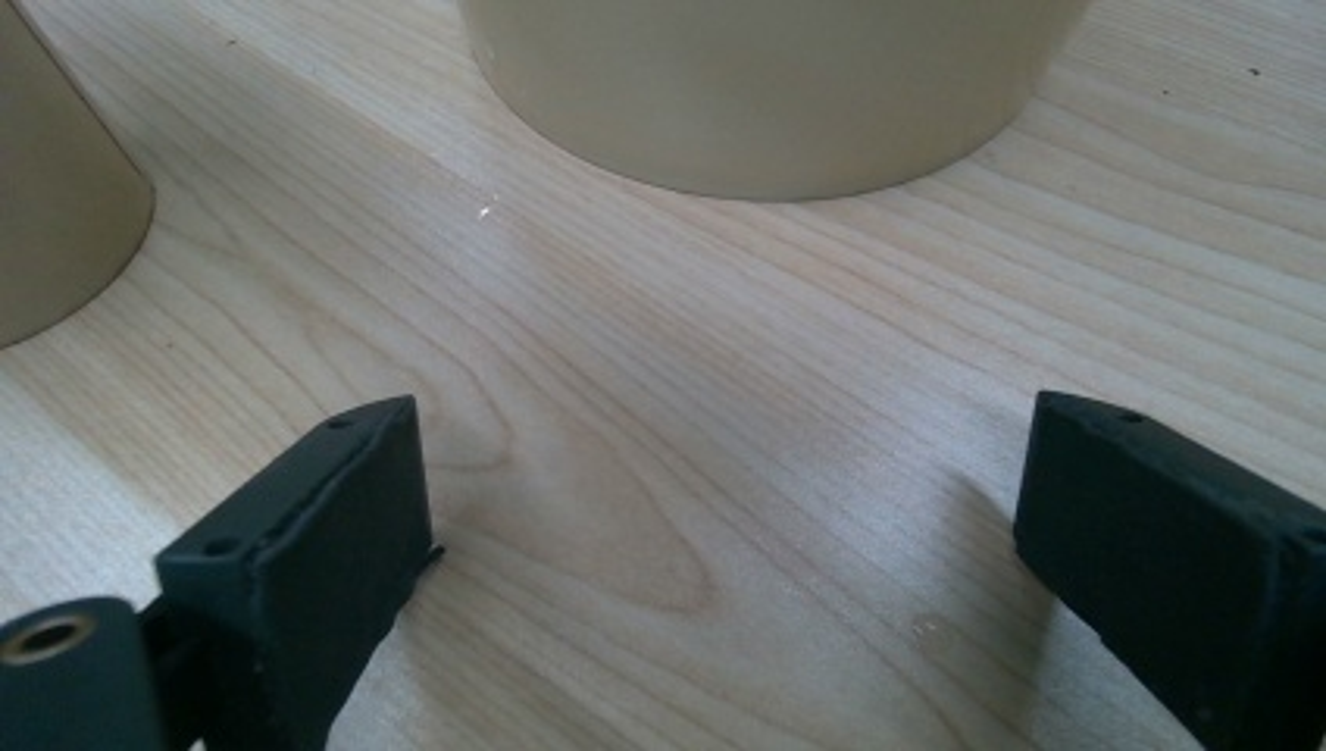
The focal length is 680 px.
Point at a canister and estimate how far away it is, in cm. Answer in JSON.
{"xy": [767, 79], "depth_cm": 10.4}
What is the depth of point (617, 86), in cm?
11.3
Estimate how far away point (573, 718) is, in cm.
8.8
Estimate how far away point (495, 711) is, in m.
0.088
